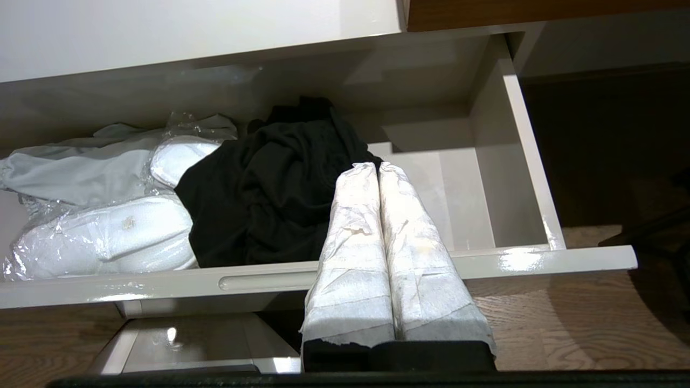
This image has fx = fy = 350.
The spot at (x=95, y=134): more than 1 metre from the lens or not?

no

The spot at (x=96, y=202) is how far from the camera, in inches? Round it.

21 inches

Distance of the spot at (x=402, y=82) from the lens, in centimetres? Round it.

49 centimetres

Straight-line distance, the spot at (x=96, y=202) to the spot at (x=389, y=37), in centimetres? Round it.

50 centimetres

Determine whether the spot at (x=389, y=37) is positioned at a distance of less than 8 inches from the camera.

no

